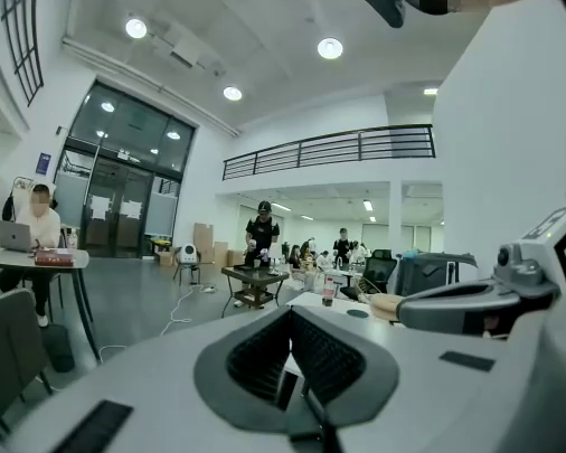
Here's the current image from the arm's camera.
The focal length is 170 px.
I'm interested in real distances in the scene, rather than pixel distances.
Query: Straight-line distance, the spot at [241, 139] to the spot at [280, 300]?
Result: 5.64 m.
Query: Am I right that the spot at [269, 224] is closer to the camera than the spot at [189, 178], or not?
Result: Yes.
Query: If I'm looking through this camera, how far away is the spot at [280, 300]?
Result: 2.89 m.
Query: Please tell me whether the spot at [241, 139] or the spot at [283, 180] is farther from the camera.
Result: The spot at [241, 139].
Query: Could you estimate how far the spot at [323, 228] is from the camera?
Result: 6.21 m.
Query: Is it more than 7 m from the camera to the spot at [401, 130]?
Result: No.
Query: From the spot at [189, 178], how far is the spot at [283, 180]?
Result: 3.15 m.
